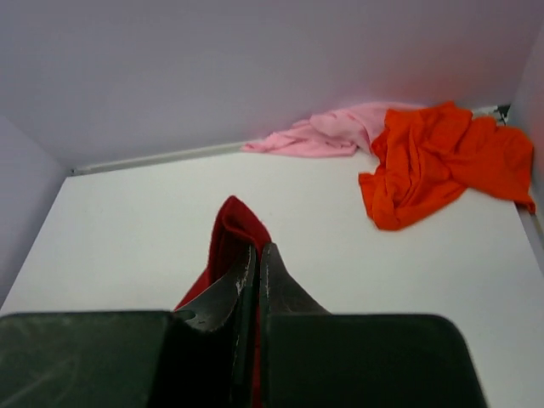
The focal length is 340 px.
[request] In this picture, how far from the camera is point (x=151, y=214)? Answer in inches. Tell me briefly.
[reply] Somewhere near 31.4 inches.
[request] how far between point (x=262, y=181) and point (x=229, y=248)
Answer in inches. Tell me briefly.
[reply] Looks like 24.5 inches.
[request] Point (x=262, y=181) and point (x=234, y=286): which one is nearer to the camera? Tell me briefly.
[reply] Point (x=234, y=286) is closer to the camera.
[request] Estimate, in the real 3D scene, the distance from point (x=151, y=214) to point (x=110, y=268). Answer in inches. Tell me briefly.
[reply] About 5.9 inches.
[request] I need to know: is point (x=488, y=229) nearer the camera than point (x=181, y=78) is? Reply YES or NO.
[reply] YES
